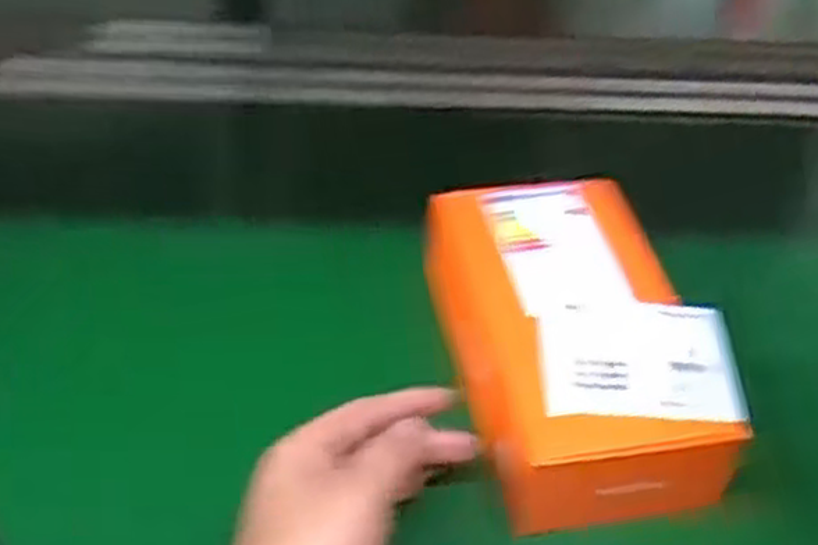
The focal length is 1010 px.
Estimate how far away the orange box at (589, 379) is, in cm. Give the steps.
Edges: (534, 183), (647, 517)
Real size ≈ 17.9 cm
Size in pixels = sqrt((647 - 534)^2 + (517 - 183)^2) = 353 px
Distance = focal length * real size / size in pixels = 1010 * 17.9 / 353 = 51.2 cm
